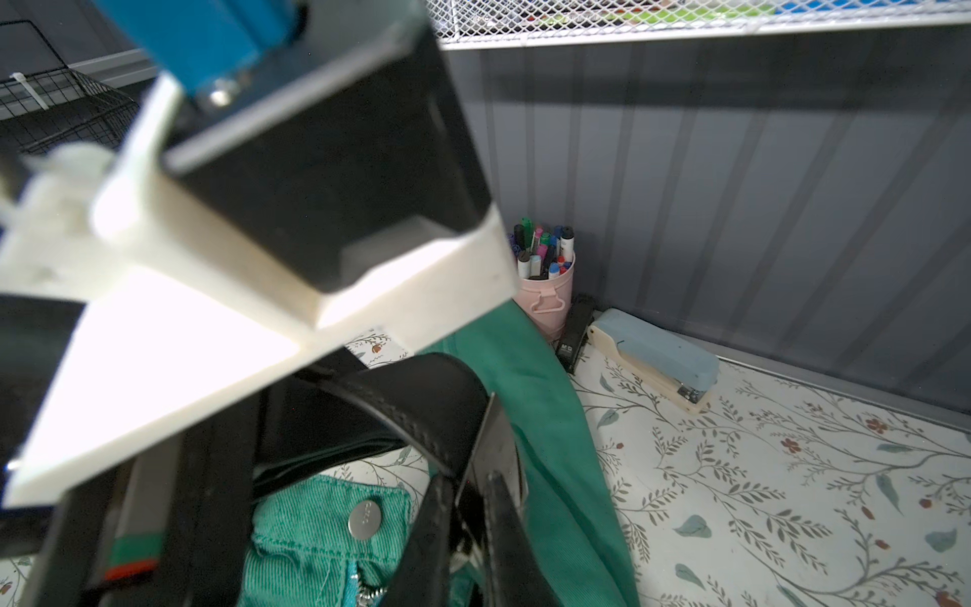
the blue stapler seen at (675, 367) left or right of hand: Right.
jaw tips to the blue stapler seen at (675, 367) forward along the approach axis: 25 centimetres.
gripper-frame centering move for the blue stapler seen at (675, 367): Right by 23 centimetres; down by 15 centimetres.
